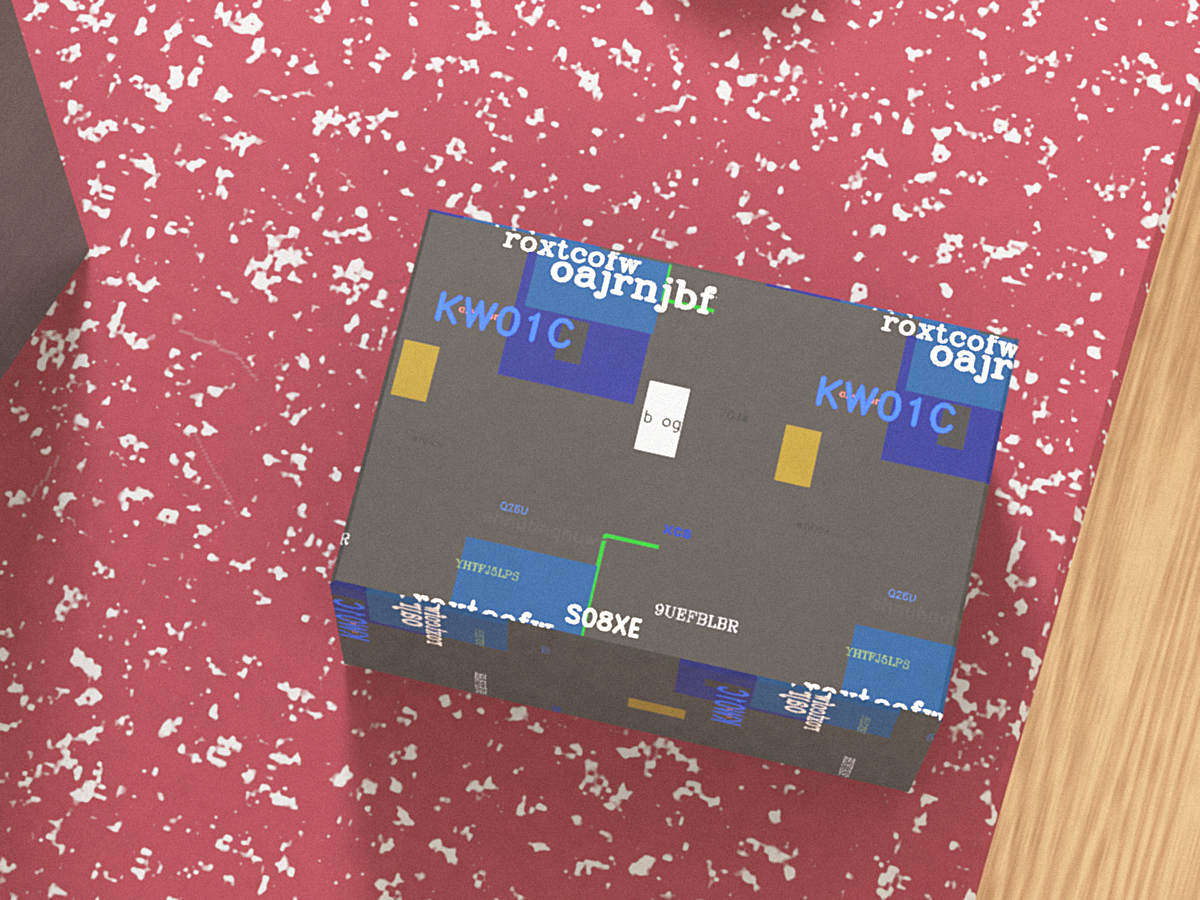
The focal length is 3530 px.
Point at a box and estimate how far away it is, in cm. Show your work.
Position in the image: (672, 500)
Endpoints: (370, 433), (972, 567)
Size in pixels = √((972 - 370)² + (567 - 433)²) = 617 px
True size ≈ 10.3 cm
Depth = focal length · true size / size in pixels = 3530 · 10.3 / 617 = 58.9 cm
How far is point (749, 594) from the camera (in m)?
0.583
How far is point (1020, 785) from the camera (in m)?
1.428
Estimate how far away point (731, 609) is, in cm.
58.2
